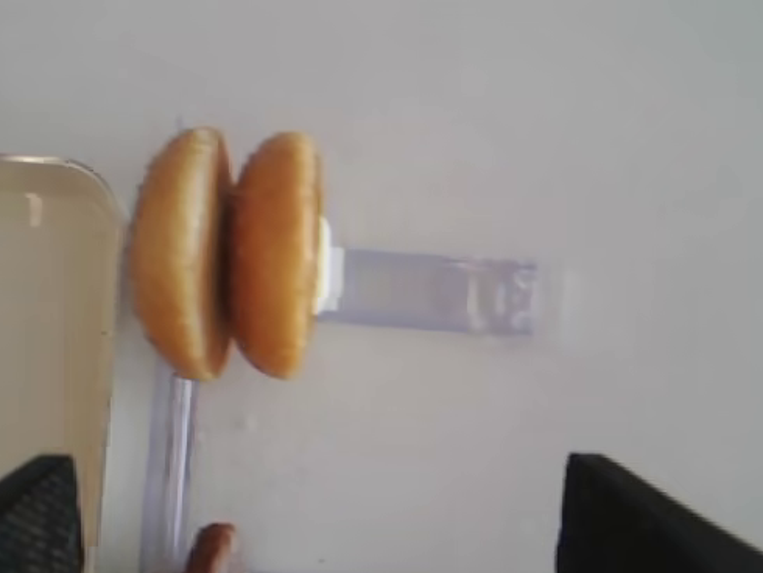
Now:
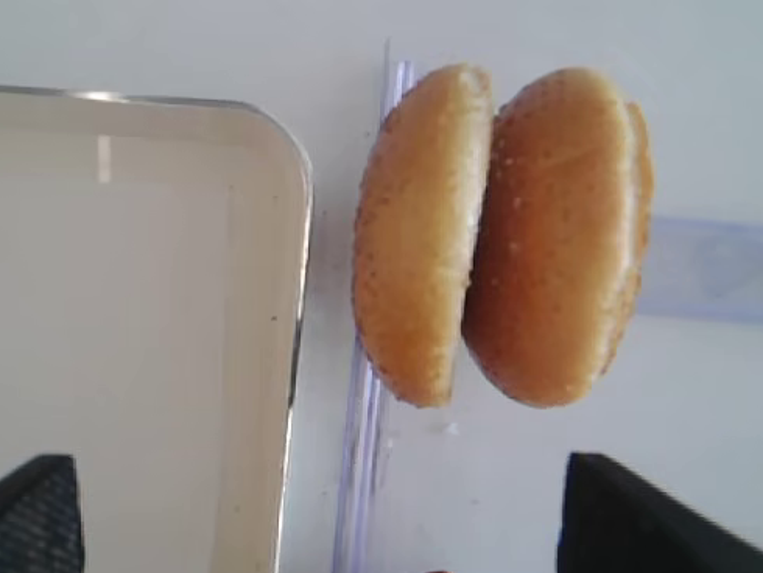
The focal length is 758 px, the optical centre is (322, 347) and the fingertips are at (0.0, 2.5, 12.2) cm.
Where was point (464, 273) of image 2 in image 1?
[192, 260]
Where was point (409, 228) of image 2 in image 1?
[155, 231]
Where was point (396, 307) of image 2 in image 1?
[150, 289]
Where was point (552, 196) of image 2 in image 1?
[259, 214]
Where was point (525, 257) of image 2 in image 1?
[247, 258]
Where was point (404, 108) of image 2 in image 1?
[161, 153]
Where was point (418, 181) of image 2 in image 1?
[160, 198]
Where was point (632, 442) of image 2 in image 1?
[384, 429]
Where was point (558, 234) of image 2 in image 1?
[264, 239]
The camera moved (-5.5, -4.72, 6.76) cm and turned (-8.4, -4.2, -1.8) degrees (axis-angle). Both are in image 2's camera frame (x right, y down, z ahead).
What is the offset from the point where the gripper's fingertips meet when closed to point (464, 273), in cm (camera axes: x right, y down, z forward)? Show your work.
Match in image 1: (192, 260)
Lens distortion: small
With the camera's turn undone = (192, 260) rotated by (8.4, 4.2, 1.8) degrees = (250, 143)
Disparity in x = 250 - 464 = -214 px
Pixels from centre = 250 - 322 = -72 px
Depth = (focal length · move right - pixels from centre · move ahead) / disparity = (758 · (-5.5) - (-72) · 6.76) / (-214) = (-4169 - (-486.72)) / (-214) = -3682.28 / (-214) = 17.2 cm
Right of the camera = (x - centre x) · depth / focal length = (464 - 322) · 17.2 / 758 = 3.2 cm
Down from the camera = (y - centre y) · depth / focal length = (273 - 347) · 17.2 / 758 = -1.7 cm
From the fingertips = (right, down, depth) - fingertips = (3.2, -1.7, 17.2) - (0.0, 2.5, 12.2) = (3.2, -4.2, 5.0) cm
Between the fingers? no
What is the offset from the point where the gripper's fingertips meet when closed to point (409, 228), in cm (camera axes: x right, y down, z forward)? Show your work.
Match in image 1: (155, 231)
Lens distortion: small
With the camera's turn undone = (155, 231) rotated by (8.4, 4.2, 1.8) degrees = (213, 112)
Disparity in x = 213 - 409 = -196 px
Pixels from centre = 213 - 322 = -109 px
Depth = (focal length · move right - pixels from centre · move ahead) / disparity = (758 · (-5.5) - (-109) · 6.76) / (-196) = (-4169 - (-736.84)) / (-196) = -3432.16 / (-196) = 17.5 cm
Right of the camera = (x - centre x) · depth / focal length = (409 - 322) · 17.5 / 758 = 2.0 cm
Down from the camera = (y - centre y) · depth / focal length = (228 - 347) · 17.5 / 758 = -2.7 cm
From the fingertips = (right, down, depth) - fingertips = (2.0, -2.7, 17.5) - (0.0, 2.5, 12.2) = (2.0, -5.2, 5.3) cm
Between the fingers? no
